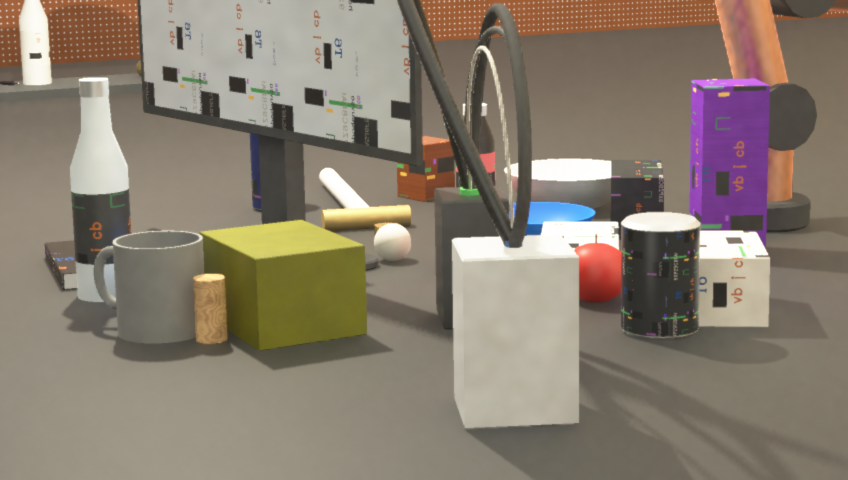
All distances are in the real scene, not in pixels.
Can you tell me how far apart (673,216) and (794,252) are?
0.39m

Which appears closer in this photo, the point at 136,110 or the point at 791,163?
the point at 791,163

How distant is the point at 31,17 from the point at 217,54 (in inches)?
68.34

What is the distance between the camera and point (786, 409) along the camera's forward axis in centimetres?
135.9

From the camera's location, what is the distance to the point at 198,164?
2.62 meters

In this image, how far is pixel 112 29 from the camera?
4.25m

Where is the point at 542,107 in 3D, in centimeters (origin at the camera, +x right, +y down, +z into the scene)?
(22.8, -25.5, 321.6)

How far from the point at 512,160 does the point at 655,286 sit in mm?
1068

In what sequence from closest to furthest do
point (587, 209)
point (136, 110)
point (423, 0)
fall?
point (587, 209) < point (136, 110) < point (423, 0)

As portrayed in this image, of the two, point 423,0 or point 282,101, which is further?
point 423,0

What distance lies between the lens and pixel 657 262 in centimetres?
155.0

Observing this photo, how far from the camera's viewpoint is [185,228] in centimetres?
213.1

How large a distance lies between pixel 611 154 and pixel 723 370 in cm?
120.3

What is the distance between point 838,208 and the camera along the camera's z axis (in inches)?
85.86

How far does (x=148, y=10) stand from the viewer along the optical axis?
2069 millimetres

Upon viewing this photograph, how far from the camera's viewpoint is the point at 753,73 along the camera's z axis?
6.611 ft

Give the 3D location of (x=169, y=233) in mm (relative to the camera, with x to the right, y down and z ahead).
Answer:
(-252, -6, 1655)

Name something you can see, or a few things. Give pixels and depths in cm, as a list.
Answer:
- monitor (287, 81): 184.0 cm
- box (729, 155): 187.5 cm
